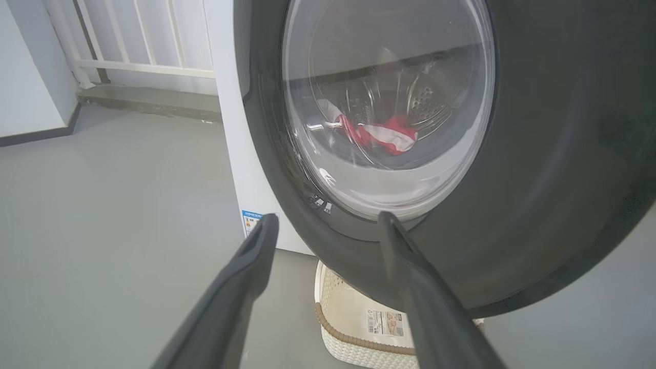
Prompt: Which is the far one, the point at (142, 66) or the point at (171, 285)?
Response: the point at (142, 66)

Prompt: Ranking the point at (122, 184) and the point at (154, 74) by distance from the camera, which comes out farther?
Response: the point at (154, 74)

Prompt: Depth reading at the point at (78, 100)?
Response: about 123.9 cm

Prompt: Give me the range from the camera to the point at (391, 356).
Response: about 36.3 cm

